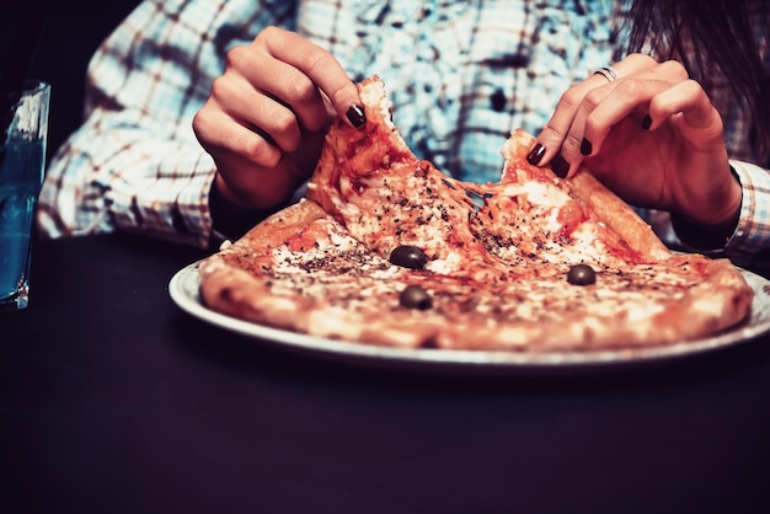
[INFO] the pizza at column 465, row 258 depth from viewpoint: 634 mm
